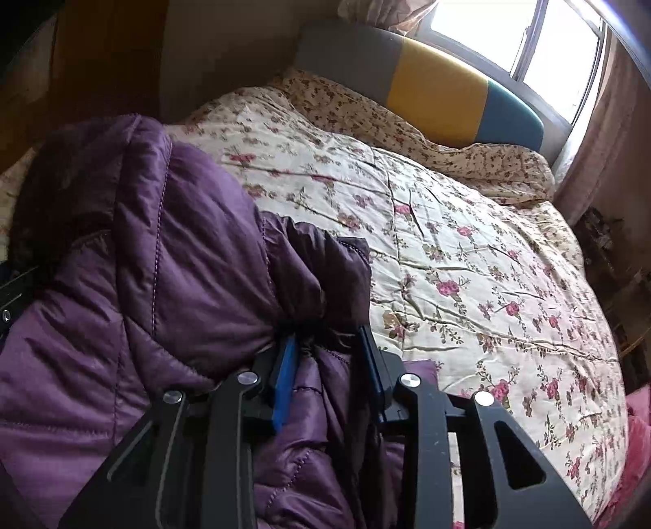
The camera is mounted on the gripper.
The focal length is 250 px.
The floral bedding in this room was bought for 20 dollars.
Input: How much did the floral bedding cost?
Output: The floral bedding cost 20 dollars.
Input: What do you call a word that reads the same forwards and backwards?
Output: A palindrome
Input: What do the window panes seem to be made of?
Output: They seem to be made of glass.
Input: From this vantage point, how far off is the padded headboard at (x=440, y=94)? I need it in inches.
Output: 26.7 in
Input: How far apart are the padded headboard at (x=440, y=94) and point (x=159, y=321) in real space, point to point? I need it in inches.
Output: 40.2 in
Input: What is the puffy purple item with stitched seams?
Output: A padded jacket
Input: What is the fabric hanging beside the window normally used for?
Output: It is used to block light and give privacy.
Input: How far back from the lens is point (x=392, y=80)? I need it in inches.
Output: 26.5 in
